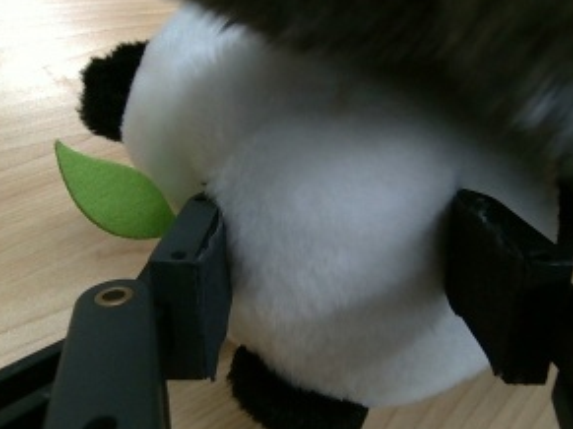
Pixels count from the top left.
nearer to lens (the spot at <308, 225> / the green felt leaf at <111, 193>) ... The spot at <308, 225>.
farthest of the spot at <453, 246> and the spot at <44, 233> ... The spot at <44, 233>.
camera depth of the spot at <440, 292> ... 0.092 m.
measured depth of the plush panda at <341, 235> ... 0.084 m.
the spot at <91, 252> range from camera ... 0.160 m.
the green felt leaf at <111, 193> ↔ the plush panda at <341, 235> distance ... 0.073 m.
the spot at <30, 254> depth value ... 0.154 m.
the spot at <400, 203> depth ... 0.084 m.
